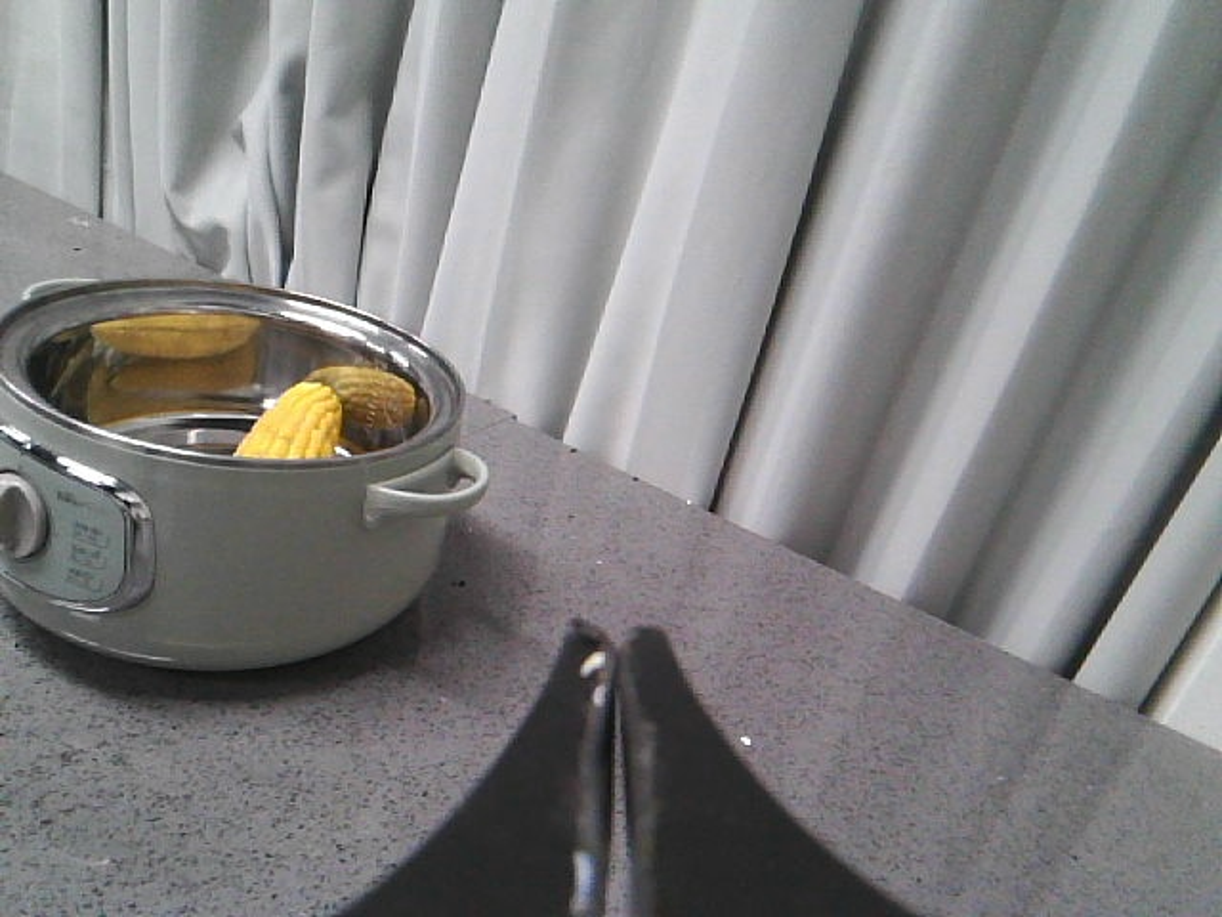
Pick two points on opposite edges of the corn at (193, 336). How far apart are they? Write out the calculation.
True size ≈ 9.0 cm
Edges: (96, 336), (251, 336)
Apparent size = 251 − 96 = 155 px
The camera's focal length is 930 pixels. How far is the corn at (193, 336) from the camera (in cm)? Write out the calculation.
Distance from the camera = focal length × true size ÷ apparent size = 930 × 9.0 ÷ 155 = 54.0 cm
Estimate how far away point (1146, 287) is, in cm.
65.3
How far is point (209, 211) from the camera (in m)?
0.982
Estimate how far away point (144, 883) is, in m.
0.372
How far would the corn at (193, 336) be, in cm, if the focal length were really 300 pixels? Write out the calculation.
Distance from the camera = focal length × true size ÷ apparent size = 300 × 9.0 ÷ 155 = 17.4 cm
